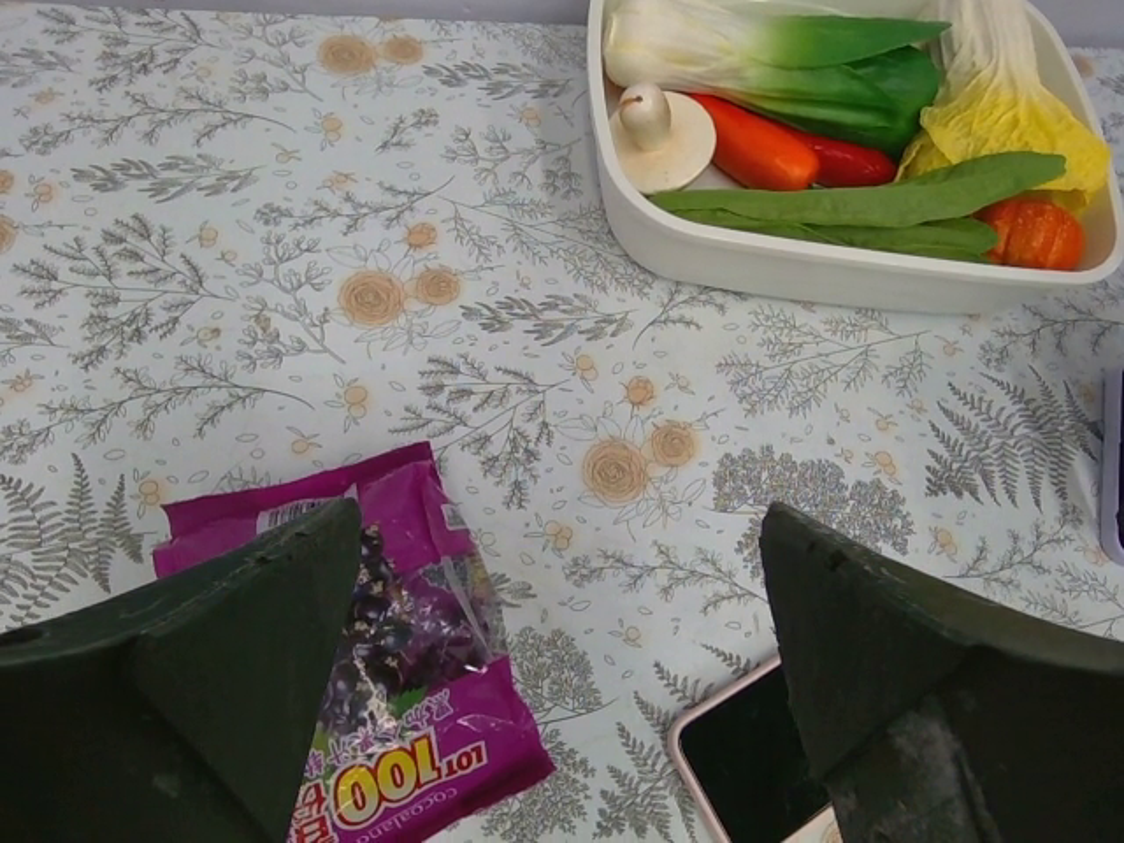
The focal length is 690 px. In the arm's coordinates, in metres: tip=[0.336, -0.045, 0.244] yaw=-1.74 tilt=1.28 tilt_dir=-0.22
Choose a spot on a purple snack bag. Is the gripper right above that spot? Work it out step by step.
Purple snack bag: at (427, 733)
Where the gripper would land: (497, 620)
Offset right in the picture ~ -0.026 m
Offset up in the picture ~ -0.046 m
Picture right, in the arm's axes = (cos(yaw), sin(yaw)) = (cos(-1.74), sin(-1.74)) = (-0.168, -0.986)
Picture up, in the arm's axes = (-sin(yaw), cos(yaw)) = (0.986, -0.168)
Move = offset right * picture right + offset up * picture up = -0.026 * (-0.168, -0.986) + (-0.046) * (0.986, -0.168) = (-0.041, 0.033) m
New position = tip + move = (0.336, -0.045) + (-0.041, 0.033) = (0.295, -0.012) m
Length of the move = sqrt((-0.041)**2 + 0.033**2) = 0.053 m
Lined up (within 0.02 m)? 0.053 >= 0.02, so no
